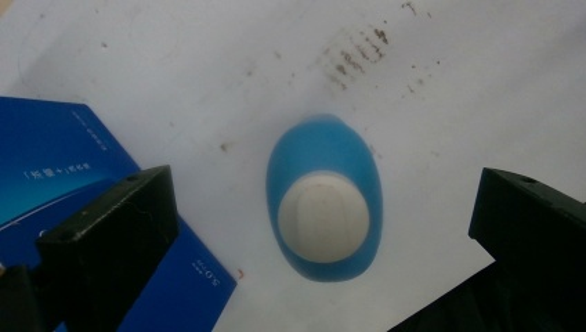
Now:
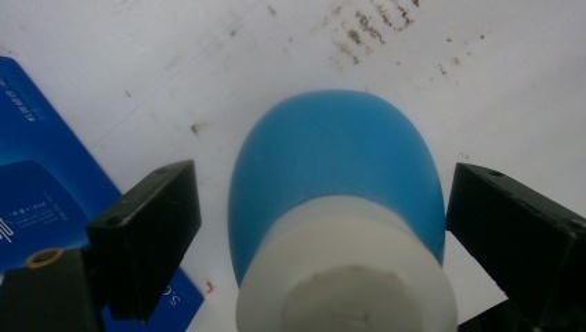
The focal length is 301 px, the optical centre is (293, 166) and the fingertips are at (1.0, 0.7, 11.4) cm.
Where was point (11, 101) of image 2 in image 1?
[91, 136]
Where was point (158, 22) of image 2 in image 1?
[192, 69]
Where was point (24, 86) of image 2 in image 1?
[95, 124]
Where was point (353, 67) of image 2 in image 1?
[342, 92]
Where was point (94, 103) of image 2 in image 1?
[146, 132]
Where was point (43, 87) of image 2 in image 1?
[108, 124]
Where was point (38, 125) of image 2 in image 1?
[108, 152]
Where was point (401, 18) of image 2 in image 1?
[375, 53]
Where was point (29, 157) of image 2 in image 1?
[107, 175]
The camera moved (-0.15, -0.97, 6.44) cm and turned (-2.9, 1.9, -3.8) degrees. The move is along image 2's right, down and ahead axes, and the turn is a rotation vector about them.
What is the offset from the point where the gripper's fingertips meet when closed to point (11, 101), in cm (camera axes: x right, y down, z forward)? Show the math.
Same point in image 1: (91, 136)
Lens distortion: small
Corrected for the turn = (91, 136) rotated by (2.9, -1.9, 3.8) degrees = (78, 106)
Shift in x = 78 - 11 = 67 px
Pixels from centre = 78 - 293 = -215 px
Depth = (focal length * move right - pixels from centre * move ahead) / shift = (301 * (-0.15) - (-215) * 6.44) / 67 = (-45.15 - (-1384.6)) / 67 = 1339.45 / 67 = 20.0 cm
Right of the camera: about -18.9 cm
Down from the camera: about -4.3 cm
From the fingertips = (right, down, depth) - fingertips = (-18.9, -4.3, 20.0) - (1.0, 0.7, 11.4) = (-19.9, -5.0, 8.6) cm
Between the fingers? no
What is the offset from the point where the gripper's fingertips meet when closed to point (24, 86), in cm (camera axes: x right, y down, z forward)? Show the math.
Same point in image 1: (95, 124)
Lens distortion: small
Corrected for the turn = (95, 124) rotated by (2.9, -1.9, 3.8) degrees = (82, 93)
Shift in x = 82 - 24 = 58 px
Pixels from centre = 82 - 293 = -211 px
Depth = (focal length * move right - pixels from centre * move ahead) / shift = (301 * (-0.15) - (-211) * 6.44) / 58 = (-45.15 - (-1358.84)) / 58 = 1313.69 / 58 = 22.6 cm
Right of the camera: about -20.4 cm
Down from the camera: about -6.1 cm
From the fingertips = (right, down, depth) - fingertips = (-20.4, -6.1, 22.6) - (1.0, 0.7, 11.4) = (-21.4, -6.8, 11.2) cm
Between the fingers? no
